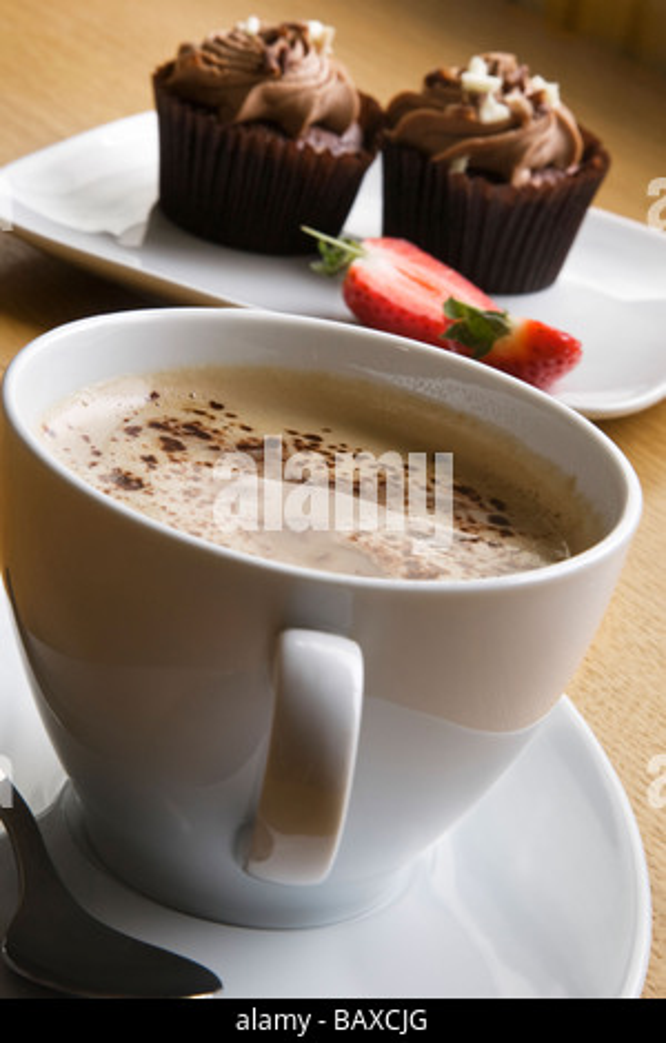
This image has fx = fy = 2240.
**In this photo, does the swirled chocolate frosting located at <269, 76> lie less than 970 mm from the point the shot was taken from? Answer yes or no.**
Yes.

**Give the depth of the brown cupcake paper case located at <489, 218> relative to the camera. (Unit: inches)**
23.5 in.

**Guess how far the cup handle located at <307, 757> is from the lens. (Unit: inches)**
12.7 in.

